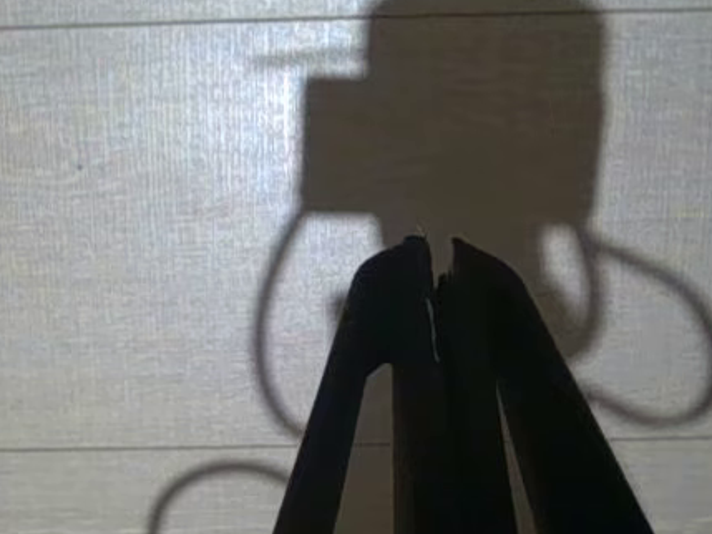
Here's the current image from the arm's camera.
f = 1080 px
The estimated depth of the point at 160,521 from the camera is 52.0 cm.
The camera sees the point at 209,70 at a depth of 47.7 cm.
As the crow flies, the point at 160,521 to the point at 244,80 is 21.6 cm.
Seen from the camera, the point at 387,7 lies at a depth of 47.2 cm.
